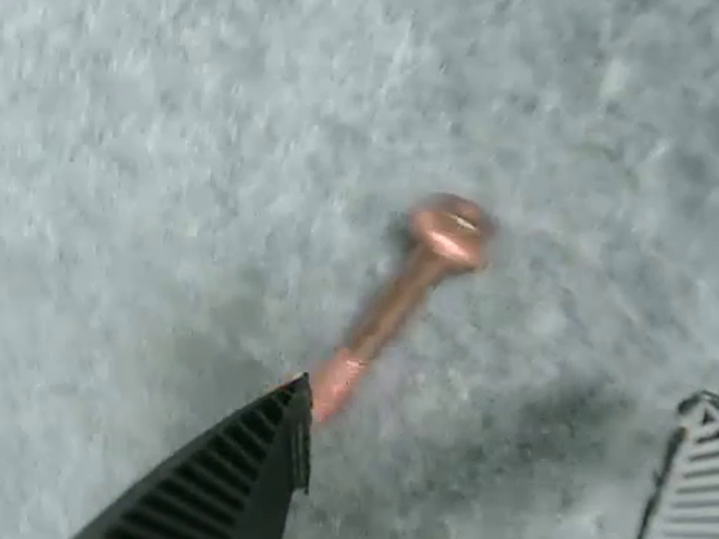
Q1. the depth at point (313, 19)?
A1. 18.1 centimetres

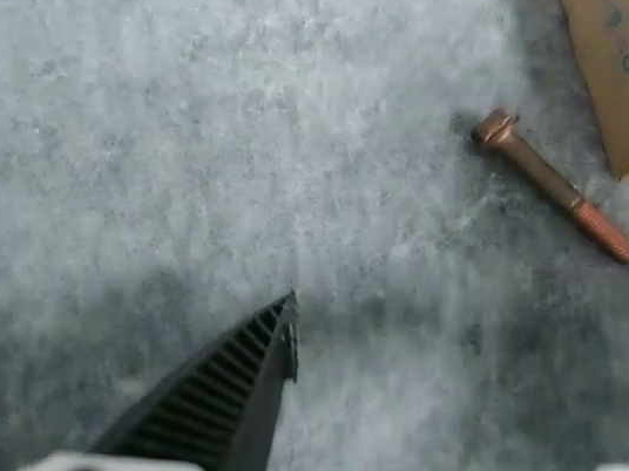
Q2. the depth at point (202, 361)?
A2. 10.7 centimetres

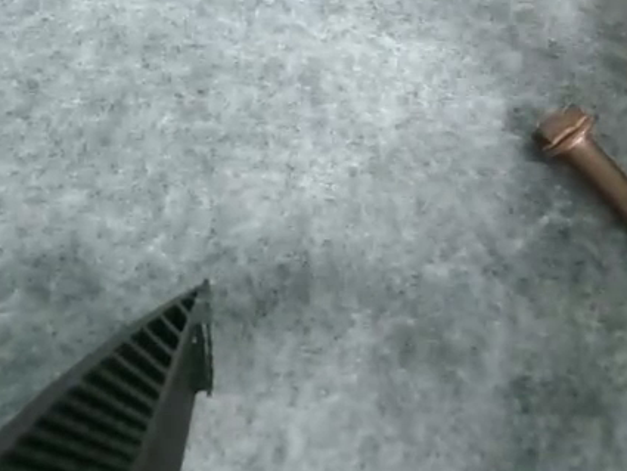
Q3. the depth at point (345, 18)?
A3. 22.3 centimetres

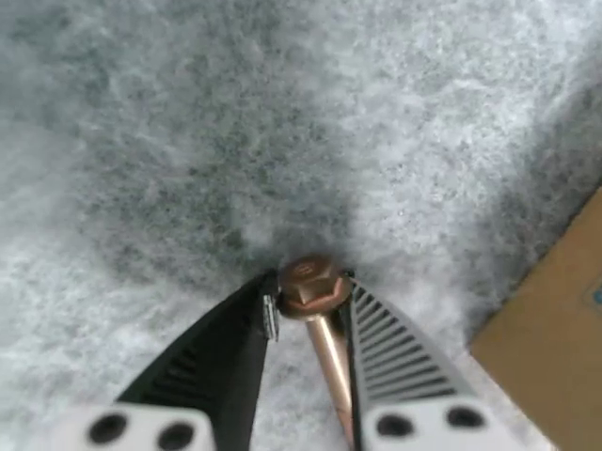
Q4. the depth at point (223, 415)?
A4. 8.4 centimetres

